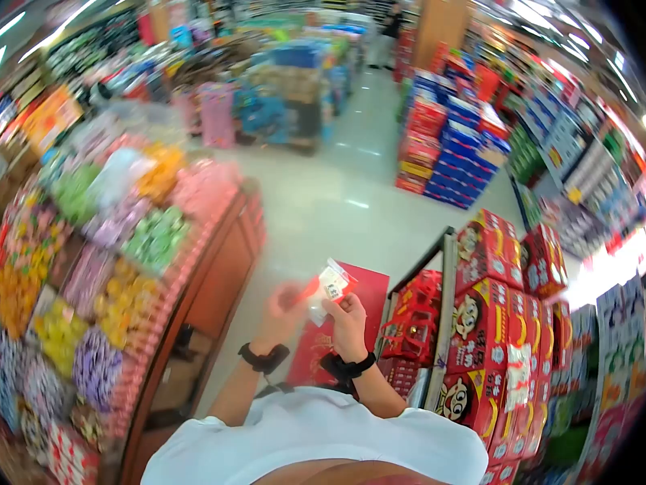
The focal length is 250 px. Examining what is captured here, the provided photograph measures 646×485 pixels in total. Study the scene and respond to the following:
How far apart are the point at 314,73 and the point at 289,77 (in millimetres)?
211

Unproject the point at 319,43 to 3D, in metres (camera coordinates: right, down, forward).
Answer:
(0.016, -1.743, 1.664)

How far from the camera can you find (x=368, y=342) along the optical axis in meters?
1.481

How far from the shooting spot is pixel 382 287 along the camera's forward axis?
162.6 cm

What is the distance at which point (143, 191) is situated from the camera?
2.711 feet

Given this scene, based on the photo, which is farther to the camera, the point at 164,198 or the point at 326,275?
the point at 164,198

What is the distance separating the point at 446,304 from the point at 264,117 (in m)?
1.938

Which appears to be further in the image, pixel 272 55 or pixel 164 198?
pixel 272 55

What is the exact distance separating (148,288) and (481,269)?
1.131m

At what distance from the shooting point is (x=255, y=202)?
4.478ft

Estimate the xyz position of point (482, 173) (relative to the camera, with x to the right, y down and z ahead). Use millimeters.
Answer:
(1353, -568, 1721)

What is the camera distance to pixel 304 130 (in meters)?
1.959

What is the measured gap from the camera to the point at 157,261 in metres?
0.763

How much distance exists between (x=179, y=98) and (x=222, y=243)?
1952 millimetres

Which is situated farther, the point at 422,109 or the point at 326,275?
the point at 422,109

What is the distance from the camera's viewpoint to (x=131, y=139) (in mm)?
894

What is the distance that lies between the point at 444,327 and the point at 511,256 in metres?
0.344

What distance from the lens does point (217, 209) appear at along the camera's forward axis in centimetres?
98.1

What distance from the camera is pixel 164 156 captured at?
35.33 inches

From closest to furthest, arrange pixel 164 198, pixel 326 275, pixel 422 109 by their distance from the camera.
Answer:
pixel 326 275
pixel 164 198
pixel 422 109

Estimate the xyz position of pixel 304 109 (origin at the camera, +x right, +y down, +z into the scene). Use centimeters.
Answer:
(-13.2, -108.8, 182.3)

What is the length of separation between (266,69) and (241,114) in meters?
0.508

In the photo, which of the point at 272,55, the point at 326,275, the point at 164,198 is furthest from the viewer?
the point at 272,55
